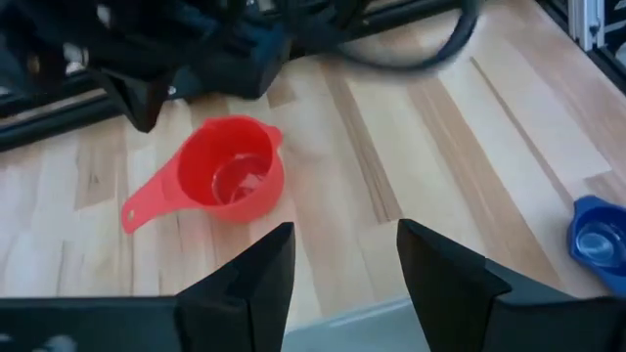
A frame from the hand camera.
Question: If the gripper were to line up with the red cup near 220,176, would it shift left or right?
Answer: Left!

Question: Please find the distance between the blue cup near 597,233 and the gripper's fingertips.
Answer: roughly 23.8 centimeters

Question: How far should the end effector advance along its axis to be level with the red cup near 220,176?
Answer: Something like 18.9 centimeters.

